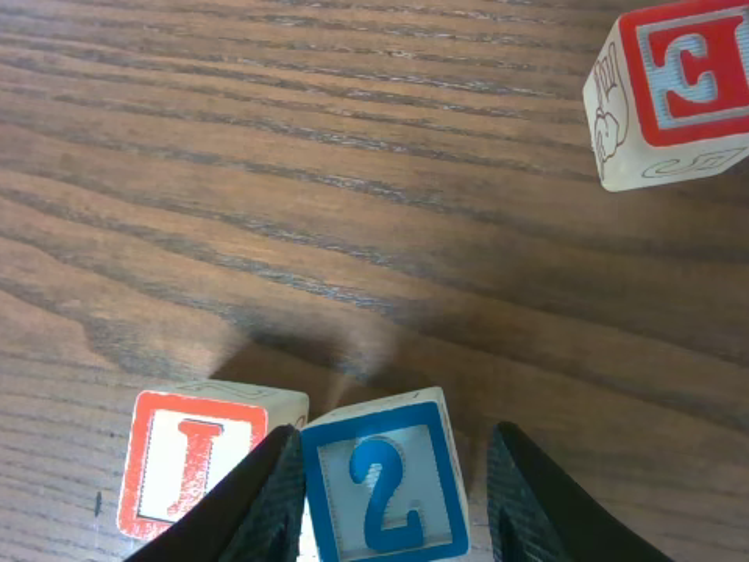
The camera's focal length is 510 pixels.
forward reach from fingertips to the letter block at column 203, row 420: 0.4 inches
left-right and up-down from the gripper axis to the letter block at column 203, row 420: 1.5 inches left, then 0.1 inches up
